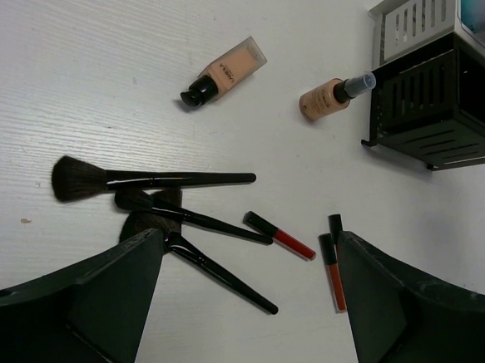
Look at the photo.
Does the box seen at (449,107) need to be pushed right or left to be horizontally centred in the photo? Left.
For the box seen at (449,107), the stationary target, which direction must the red-black pencils seen at (283,235) be moved horizontally in the image? Right.
Alignment check: must the brushes seen at (159,176) move left or right in the picture to be in line with the fixed gripper? Right.
To get to the red-black pencils seen at (283,235), what vertical direction in the photo does the box seen at (449,107) need to move in? Down.
Looking at this image, if the gripper moves 10 inches forward, will the fingertips travel beyond the brushes seen at (159,176)? Yes.
